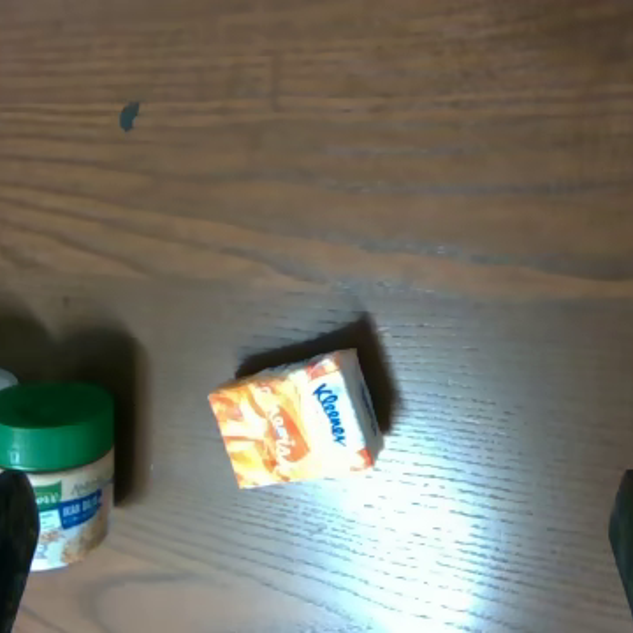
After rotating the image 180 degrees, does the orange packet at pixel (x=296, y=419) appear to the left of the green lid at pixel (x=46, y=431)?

yes

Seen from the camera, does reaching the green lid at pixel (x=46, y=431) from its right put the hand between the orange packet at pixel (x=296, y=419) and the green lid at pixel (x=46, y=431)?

yes

